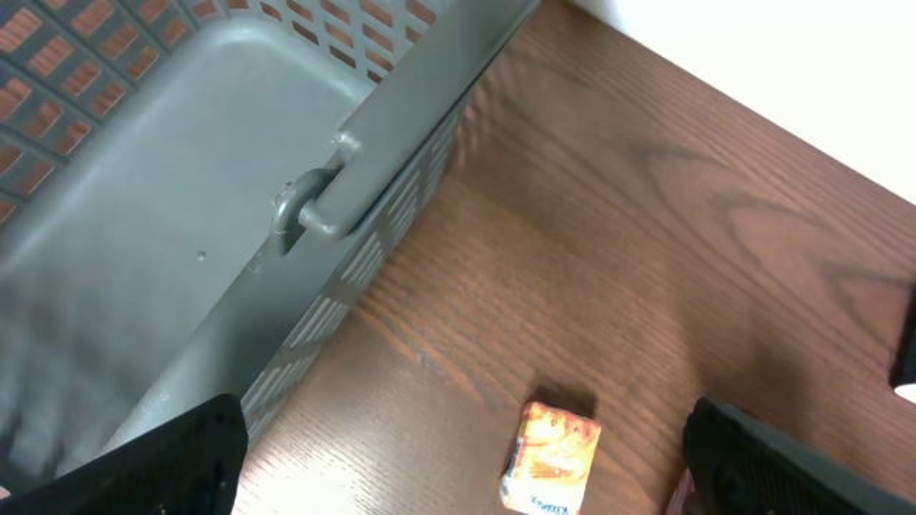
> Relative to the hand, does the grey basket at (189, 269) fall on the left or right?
left
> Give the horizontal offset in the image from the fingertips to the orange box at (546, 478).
right by 2.3 in
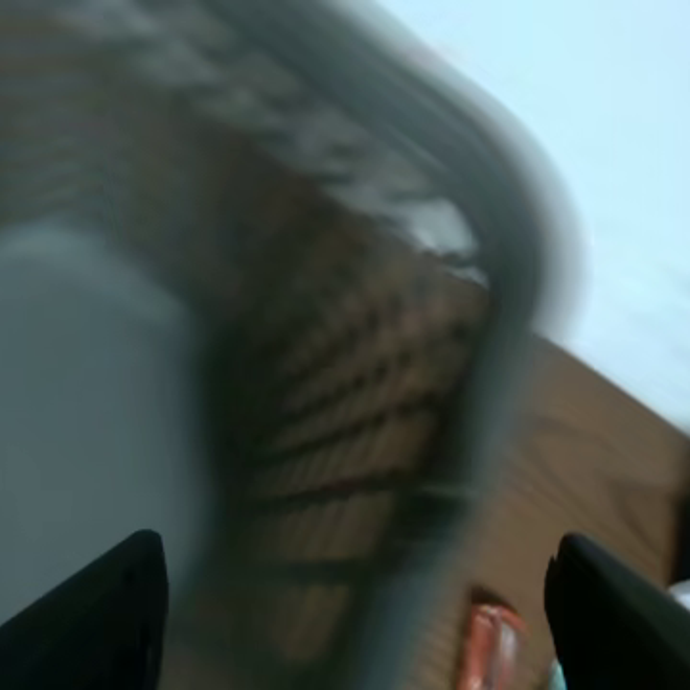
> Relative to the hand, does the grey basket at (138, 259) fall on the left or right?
left
